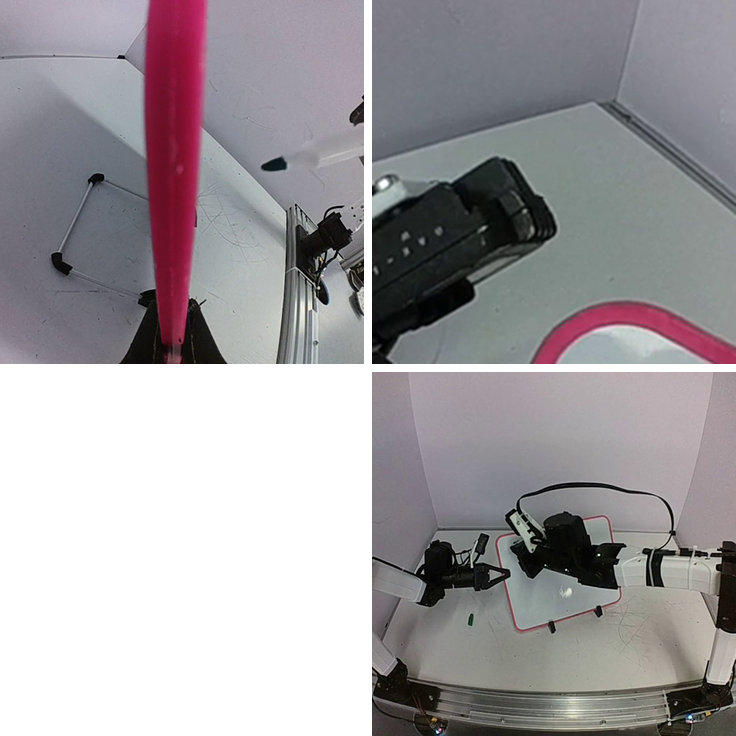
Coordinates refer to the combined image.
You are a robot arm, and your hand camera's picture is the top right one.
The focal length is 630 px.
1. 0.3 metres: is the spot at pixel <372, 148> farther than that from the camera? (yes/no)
yes
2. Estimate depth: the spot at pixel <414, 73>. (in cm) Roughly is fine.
59 centimetres
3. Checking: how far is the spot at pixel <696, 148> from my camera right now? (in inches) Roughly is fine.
28 inches
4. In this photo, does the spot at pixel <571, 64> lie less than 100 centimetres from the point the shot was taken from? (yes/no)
yes
